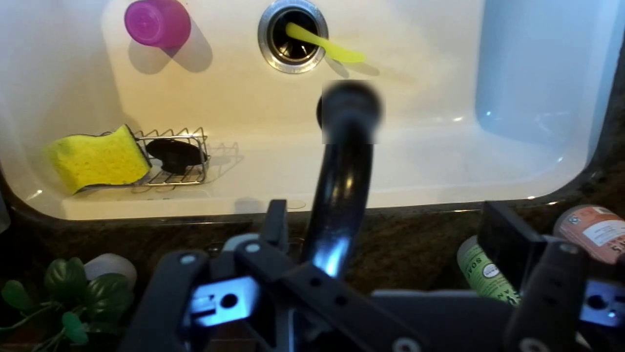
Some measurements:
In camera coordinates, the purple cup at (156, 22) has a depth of 19 inches.
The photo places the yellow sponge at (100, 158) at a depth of 19 inches.
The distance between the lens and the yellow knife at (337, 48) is 22 inches.
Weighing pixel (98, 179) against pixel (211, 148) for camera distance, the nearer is pixel (98, 179).
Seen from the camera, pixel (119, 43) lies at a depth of 23 inches.
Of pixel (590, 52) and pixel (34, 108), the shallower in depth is pixel (590, 52).
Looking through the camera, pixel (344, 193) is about 6 inches away.
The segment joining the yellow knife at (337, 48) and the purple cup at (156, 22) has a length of 10 inches.
